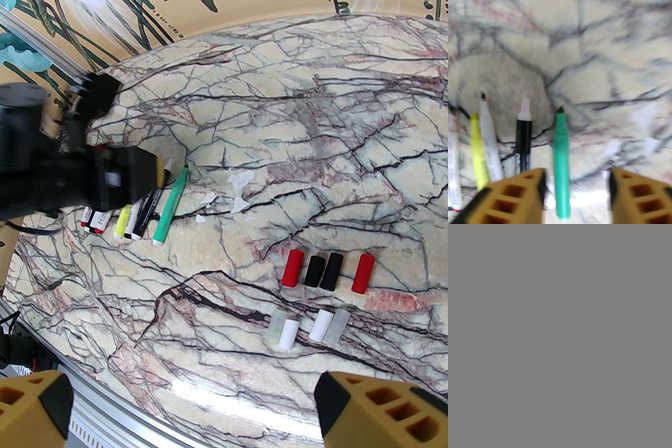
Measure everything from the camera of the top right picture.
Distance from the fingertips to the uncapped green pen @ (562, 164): 0.057 metres.
